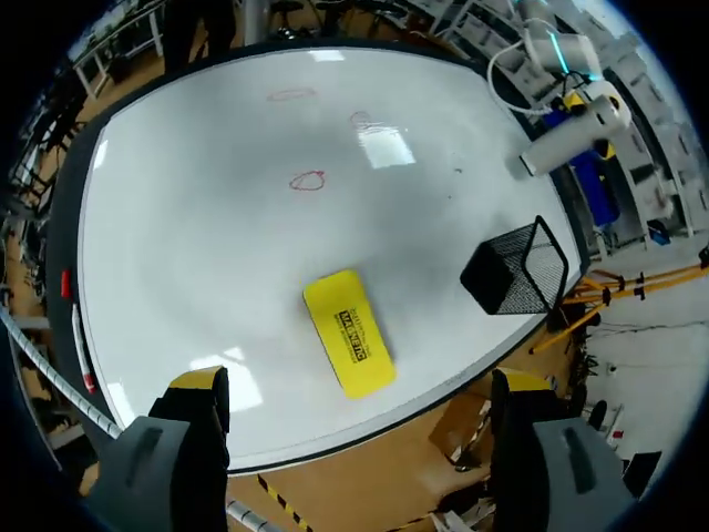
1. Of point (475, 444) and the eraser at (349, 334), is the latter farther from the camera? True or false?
false
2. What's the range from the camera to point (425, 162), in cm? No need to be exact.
27cm
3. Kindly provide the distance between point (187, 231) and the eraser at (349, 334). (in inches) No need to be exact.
8in
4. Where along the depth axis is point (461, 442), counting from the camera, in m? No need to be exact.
0.80m
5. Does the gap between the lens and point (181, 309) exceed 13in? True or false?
false
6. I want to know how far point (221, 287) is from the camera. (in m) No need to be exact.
0.19m
